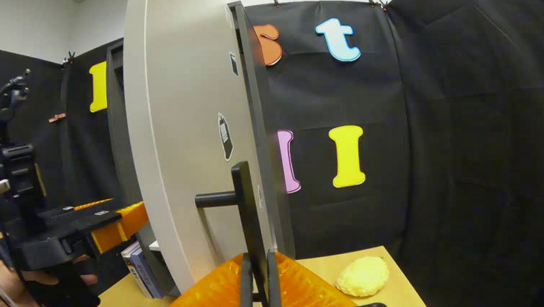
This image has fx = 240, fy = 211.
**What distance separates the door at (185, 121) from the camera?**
11.0cm.

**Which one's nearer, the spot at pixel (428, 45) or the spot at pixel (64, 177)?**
The spot at pixel (428, 45).

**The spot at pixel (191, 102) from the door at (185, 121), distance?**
1.7cm.

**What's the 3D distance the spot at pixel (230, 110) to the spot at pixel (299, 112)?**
63.8cm.

